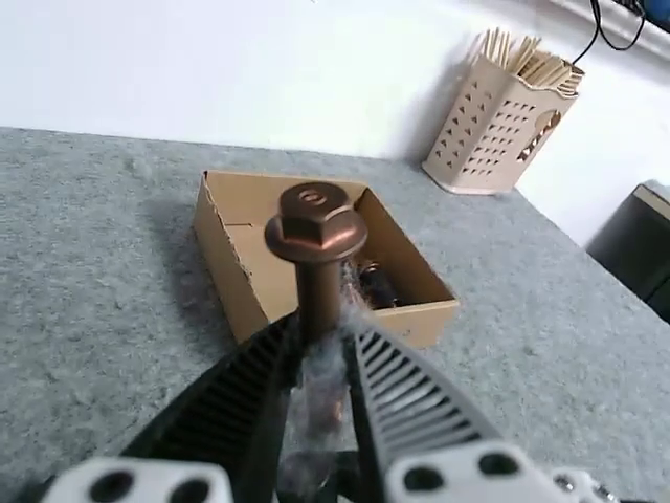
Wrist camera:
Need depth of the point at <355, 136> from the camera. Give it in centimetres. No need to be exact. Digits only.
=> 58
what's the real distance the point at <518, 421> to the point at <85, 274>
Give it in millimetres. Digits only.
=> 317
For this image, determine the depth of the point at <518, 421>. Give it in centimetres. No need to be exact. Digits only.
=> 35
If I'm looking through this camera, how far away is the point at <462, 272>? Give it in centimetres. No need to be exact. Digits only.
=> 48
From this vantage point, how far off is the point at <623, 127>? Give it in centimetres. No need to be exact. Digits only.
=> 88
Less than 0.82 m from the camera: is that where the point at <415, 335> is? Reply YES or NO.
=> YES
